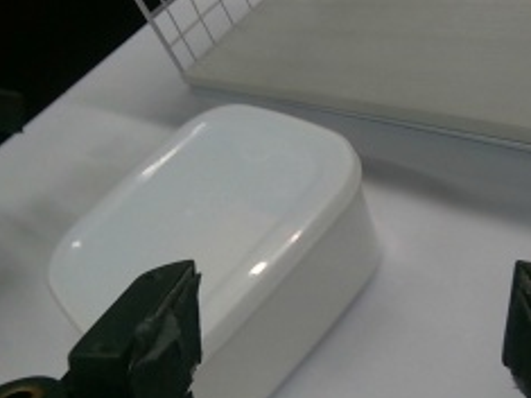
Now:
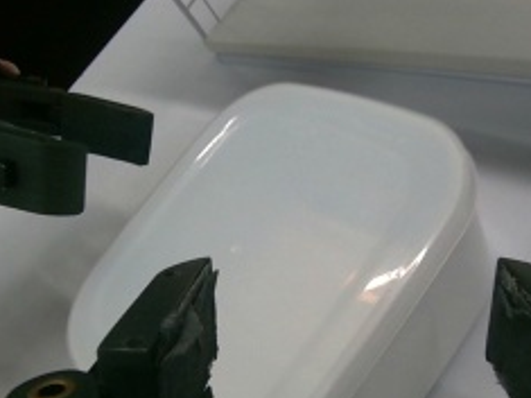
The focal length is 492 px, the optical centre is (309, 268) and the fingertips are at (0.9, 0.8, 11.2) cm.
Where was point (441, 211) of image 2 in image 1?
[330, 193]
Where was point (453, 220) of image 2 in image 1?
[336, 199]
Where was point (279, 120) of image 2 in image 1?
[231, 130]
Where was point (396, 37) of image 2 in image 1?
[331, 86]
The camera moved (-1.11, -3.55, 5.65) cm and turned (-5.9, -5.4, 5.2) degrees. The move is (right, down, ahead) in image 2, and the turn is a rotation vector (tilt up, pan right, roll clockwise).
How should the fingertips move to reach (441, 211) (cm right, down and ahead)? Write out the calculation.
Match in image 1: (330, 193)
Lens distortion: small
With the camera's turn undone = (330, 193) rotated by (5.9, 5.4, -5.2) degrees = (368, 136)
Parallax in y = 136 - 211 = -75 px
Pixels from centre = 136 - 268 = -132 px
Depth = (focal length · move down - pixels from centre · move ahead) / parallax = (492 · (-3.55) - (-132) · 5.65) / (-75) = (-1746.6 - (-745.8)) / (-75) = -1000.8 / (-75) = 13.3 cm
Right of the camera = (x - centre x) · depth / focal length = (441 - 309) · 13.3 / 492 = 3.6 cm
Down from the camera = (y - centre y) · depth / focal length = (211 - 268) · 13.3 / 492 = -1.5 cm
From the fingertips = (right, down, depth) - fingertips = (3.6, -1.5, 13.3) - (0.9, 0.8, 11.2) = (2.7, -2.3, 2.1) cm
Between the fingers? no
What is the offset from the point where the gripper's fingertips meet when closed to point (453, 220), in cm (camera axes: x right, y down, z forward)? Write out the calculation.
Match in image 1: (336, 199)
Lens distortion: small
With the camera's turn undone = (336, 199) rotated by (5.9, 5.4, -5.2) degrees = (375, 141)
Parallax in y = 141 - 220 = -79 px
Pixels from centre = 141 - 268 = -127 px
Depth = (focal length · move down - pixels from centre · move ahead) / parallax = (492 · (-3.55) - (-127) · 5.65) / (-79) = (-1746.6 - (-717.55)) / (-79) = -1029.05 / (-79) = 13.0 cm
Right of the camera = (x - centre x) · depth / focal length = (453 - 309) · 13.0 / 492 = 3.8 cm
Down from the camera = (y - centre y) · depth / focal length = (220 - 268) · 13.0 / 492 = -1.3 cm
From the fingertips = (right, down, depth) - fingertips = (3.8, -1.3, 13.0) - (0.9, 0.8, 11.2) = (2.9, -2.1, 1.8) cm
Between the fingers? no
